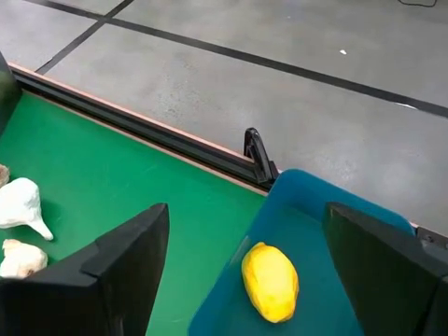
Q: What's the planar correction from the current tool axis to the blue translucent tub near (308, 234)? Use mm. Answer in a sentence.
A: To line the gripper up with the blue translucent tub near (308, 234) in its own frame, it should move 93 millimeters right and 132 millimeters down.
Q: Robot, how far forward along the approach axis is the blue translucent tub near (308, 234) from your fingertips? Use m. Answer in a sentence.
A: Depth-wise, along the approach, the blue translucent tub near (308, 234) lies in front of the fingers by 0.192 meters.
